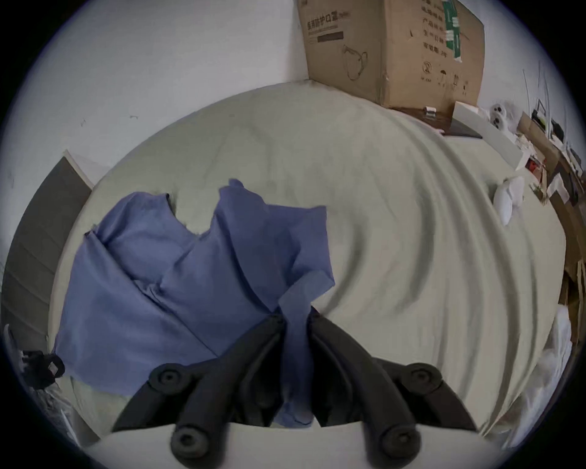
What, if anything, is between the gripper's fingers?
A part of the blue fabric is between the gripper's fingers.
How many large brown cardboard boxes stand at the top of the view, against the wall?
There is one large cardboard box there.
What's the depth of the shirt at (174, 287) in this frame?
The depth is 138 millimetres.
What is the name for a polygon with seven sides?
A heptagon
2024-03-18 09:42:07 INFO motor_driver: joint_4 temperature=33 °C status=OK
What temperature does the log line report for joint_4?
The log reports 33 °C for joint_4.
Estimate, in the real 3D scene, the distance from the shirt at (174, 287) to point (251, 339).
roughly 115 millimetres
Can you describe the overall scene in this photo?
A wrist-mounted camera looks down on a surface covered with a pale, wrinkled cloth, where a piece of blue fabric is spread out on the left. Black gripper fingers reach in from the bottom edge. A cardboard box stands at the back near a light wall, and assorted clutter lines the right side.
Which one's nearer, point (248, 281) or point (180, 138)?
Pretty sure it's point (248, 281).
